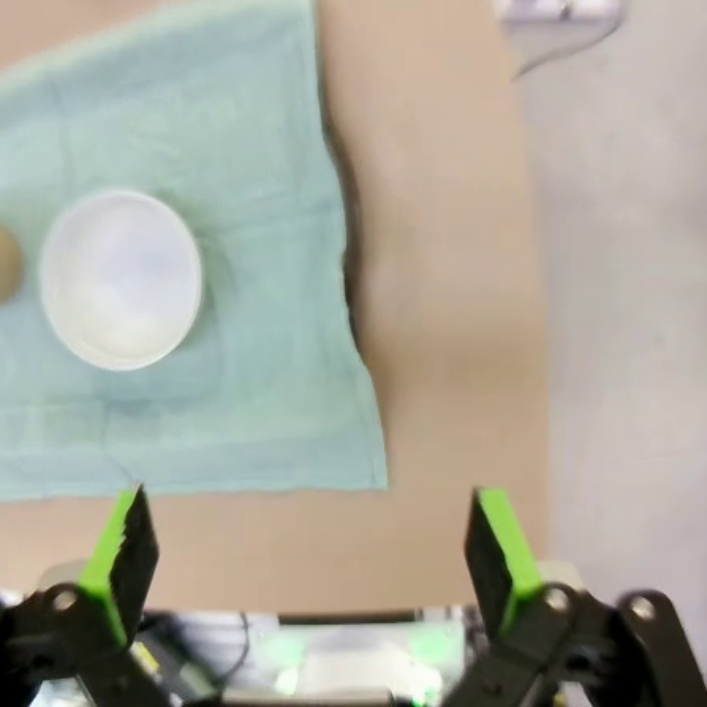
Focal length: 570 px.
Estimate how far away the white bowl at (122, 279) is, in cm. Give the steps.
Physical span ≈ 12.0 cm
Edges: (120, 190), (120, 369)
Apparent span = 369 − 190 = 179 px
Depth = focal length × physical span / apparent span = 570 × 12.0 / 179 = 38.2 cm
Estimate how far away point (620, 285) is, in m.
1.178
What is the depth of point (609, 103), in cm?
111.6
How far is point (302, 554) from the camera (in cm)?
42.0
